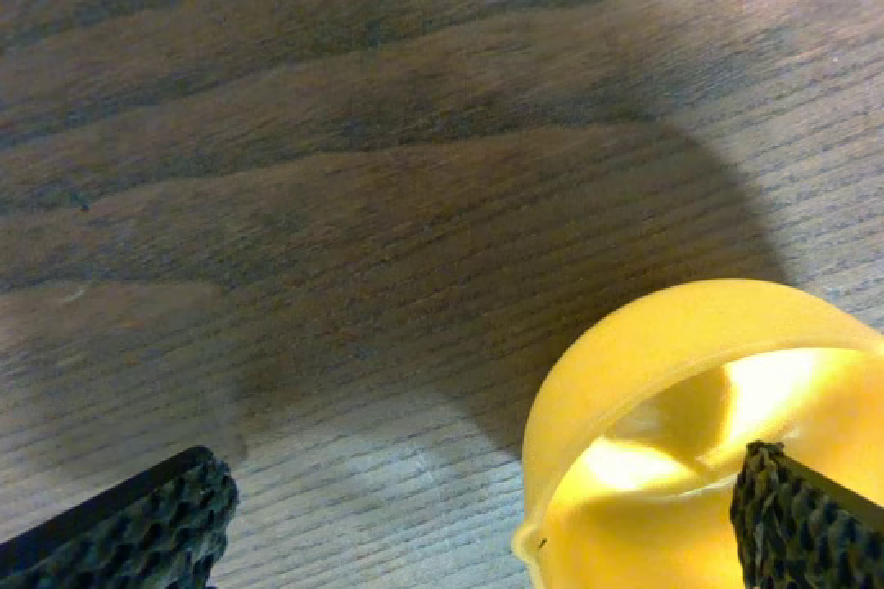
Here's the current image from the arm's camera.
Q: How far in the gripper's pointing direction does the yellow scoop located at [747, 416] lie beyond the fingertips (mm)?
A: about 10 millimetres
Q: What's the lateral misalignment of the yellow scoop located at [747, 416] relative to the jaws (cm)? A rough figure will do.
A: right 5 centimetres
